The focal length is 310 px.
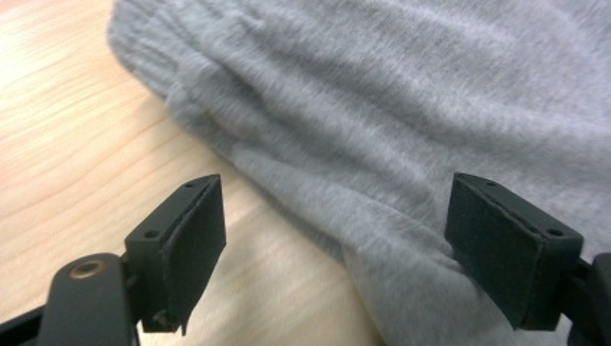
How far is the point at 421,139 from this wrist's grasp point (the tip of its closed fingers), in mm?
37

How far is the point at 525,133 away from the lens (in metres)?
0.109

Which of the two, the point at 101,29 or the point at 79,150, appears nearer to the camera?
the point at 79,150

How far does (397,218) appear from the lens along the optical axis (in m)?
0.095

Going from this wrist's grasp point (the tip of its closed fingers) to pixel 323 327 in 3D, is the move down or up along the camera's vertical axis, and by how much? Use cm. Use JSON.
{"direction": "down", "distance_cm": 4.6}

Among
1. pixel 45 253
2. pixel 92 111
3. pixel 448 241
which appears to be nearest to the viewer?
pixel 448 241

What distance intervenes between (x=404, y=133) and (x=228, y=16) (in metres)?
0.076

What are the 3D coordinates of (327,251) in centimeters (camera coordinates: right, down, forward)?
(0.8, 2.6, 10.4)

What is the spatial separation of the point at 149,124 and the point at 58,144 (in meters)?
0.039

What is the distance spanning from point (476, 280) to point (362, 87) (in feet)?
0.232

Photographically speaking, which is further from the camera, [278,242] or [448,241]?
[278,242]

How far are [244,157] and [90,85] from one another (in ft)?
0.320

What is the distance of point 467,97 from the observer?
0.390 feet

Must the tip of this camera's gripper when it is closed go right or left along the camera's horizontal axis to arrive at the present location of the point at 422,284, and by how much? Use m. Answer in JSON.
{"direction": "right", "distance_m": 0.022}

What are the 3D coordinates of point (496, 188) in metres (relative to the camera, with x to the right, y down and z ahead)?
(0.052, 0.004, 0.084)

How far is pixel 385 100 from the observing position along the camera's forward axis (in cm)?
11.3

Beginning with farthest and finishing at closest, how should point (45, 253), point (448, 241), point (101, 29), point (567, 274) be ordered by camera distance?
1. point (101, 29)
2. point (45, 253)
3. point (448, 241)
4. point (567, 274)

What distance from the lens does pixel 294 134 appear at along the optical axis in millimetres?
109

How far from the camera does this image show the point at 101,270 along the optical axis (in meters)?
0.061

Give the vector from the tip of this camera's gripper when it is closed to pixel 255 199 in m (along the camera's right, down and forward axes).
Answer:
(-0.028, 0.003, 0.001)

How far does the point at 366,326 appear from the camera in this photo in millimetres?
91

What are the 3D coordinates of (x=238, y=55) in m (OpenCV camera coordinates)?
(-0.023, -0.040, 0.107)

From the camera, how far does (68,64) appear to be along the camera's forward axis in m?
0.154

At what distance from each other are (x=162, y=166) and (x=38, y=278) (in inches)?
2.27

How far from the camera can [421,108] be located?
0.112 meters

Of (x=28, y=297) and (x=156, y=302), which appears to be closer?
(x=156, y=302)
